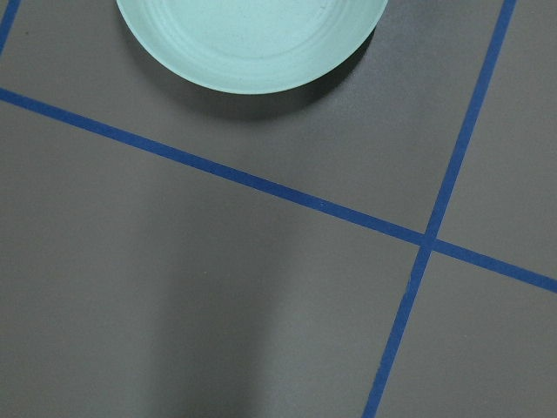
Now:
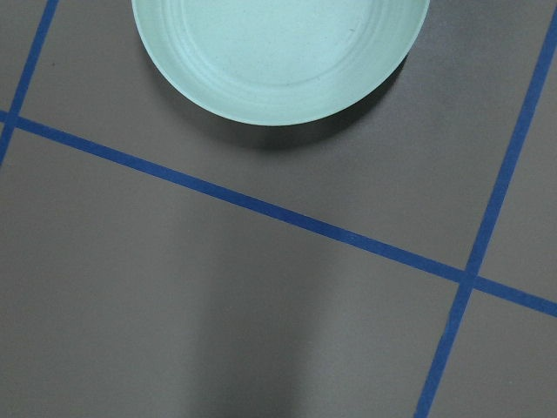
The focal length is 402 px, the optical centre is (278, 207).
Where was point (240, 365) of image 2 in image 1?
[215, 327]
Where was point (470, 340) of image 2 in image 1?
[429, 298]
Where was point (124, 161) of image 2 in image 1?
[99, 130]
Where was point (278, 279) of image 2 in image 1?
[252, 244]
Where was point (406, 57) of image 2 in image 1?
[373, 34]
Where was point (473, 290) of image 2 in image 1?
[432, 253]
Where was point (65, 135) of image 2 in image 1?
[39, 103]
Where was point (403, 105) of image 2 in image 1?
[369, 80]
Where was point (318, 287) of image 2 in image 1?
[289, 251]
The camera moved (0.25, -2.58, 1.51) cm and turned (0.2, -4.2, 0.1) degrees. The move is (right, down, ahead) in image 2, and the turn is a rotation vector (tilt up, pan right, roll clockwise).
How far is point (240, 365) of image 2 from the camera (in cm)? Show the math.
In image 1: (215, 327)
Lens distortion: small
Corrected for the turn = (215, 327) rotated by (-0.2, 4.2, -0.1) degrees = (245, 328)
Parallax in y = 328 - 365 = -37 px
Pixels from centre = 328 - 207 = 121 px
Depth = (focal length × move down - pixels from centre × move ahead) / parallax = (402 × (-2.58) - 121 × 1.51) / (-37) = (-1037.16 - 182.71) / (-37) = -1219.87 / (-37) = 33.0 cm
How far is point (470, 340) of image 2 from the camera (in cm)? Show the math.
In image 1: (429, 298)
Lens distortion: small
Corrected for the turn = (429, 298) rotated by (-0.2, 4.2, -0.1) degrees = (464, 302)
Parallax in y = 302 - 340 = -38 px
Pixels from centre = 302 - 207 = 95 px
Depth = (focal length × move down - pixels from centre × move ahead) / parallax = (402 × (-2.58) - 95 × 1.51) / (-38) = (-1037.16 - 143.45) / (-38) = -1180.61 / (-38) = 31.1 cm
